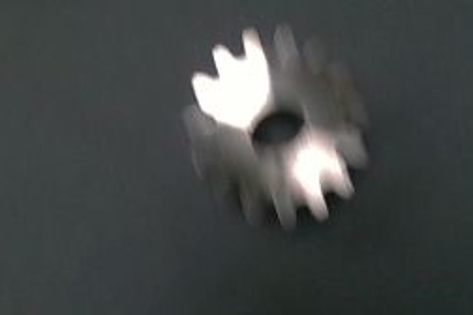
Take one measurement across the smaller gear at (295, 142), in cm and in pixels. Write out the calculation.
Real size ≈ 5.5 cm
Endpoints: (218, 71), (351, 194)
Apparent size = √((351 − 218)² + (194 − 71)²) = 181 px
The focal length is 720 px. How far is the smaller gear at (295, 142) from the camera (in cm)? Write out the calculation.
Distance from the camera = focal length × real size ÷ apparent size = 720 × 5.5 ÷ 181 = 21.9 cm
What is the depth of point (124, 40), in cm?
22.4
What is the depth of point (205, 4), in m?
0.224
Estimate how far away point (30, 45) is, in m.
0.224
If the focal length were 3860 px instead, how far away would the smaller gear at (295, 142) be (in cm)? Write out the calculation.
Distance from the camera = focal length × real size ÷ apparent size = 3860 × 5.5 ÷ 181 = 117.3 cm
